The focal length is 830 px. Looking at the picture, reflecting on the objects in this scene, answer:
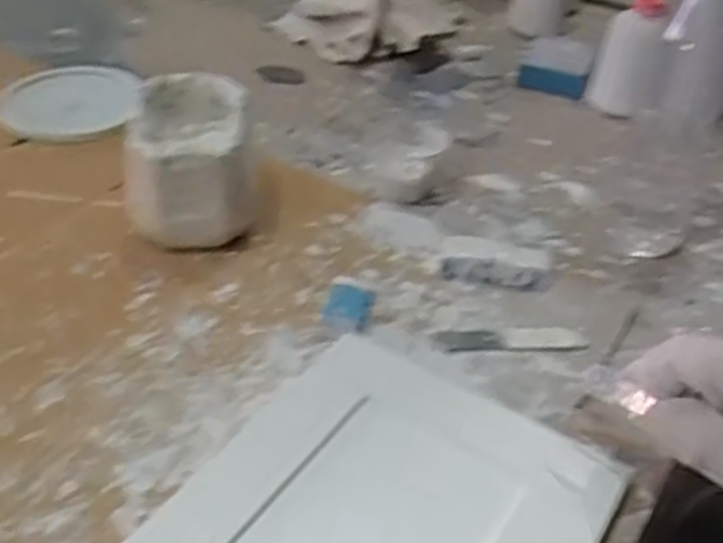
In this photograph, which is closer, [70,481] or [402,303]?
[70,481]

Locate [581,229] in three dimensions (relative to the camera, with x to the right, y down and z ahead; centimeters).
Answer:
(16.9, -3.2, 63.6)

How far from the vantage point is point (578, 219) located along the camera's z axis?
649 millimetres

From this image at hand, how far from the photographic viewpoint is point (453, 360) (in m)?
0.503

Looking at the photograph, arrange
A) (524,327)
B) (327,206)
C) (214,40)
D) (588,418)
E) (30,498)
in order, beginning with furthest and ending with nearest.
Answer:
(214,40) → (327,206) → (524,327) → (588,418) → (30,498)

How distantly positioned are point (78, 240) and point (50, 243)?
0.019m

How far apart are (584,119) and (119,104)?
0.430m

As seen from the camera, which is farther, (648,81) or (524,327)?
(648,81)

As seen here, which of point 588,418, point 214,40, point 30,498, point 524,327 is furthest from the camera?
point 214,40

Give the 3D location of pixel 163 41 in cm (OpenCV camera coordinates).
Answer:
(-20.9, -24.3, 86.8)

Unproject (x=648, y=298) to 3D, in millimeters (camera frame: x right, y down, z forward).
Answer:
(199, 19, 575)

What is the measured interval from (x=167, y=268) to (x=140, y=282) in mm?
22

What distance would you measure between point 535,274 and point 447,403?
0.141 metres

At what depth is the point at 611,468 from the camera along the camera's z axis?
0.433m

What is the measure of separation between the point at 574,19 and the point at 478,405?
0.687m

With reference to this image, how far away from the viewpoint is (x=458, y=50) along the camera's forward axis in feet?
2.940

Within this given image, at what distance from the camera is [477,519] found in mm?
430

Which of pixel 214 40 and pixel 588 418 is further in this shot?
pixel 214 40

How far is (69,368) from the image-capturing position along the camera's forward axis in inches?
18.78

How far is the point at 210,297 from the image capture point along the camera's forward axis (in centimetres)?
53.5

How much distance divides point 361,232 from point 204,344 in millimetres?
156

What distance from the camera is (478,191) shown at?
2.239 feet

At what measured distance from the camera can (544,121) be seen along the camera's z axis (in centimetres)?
78.2
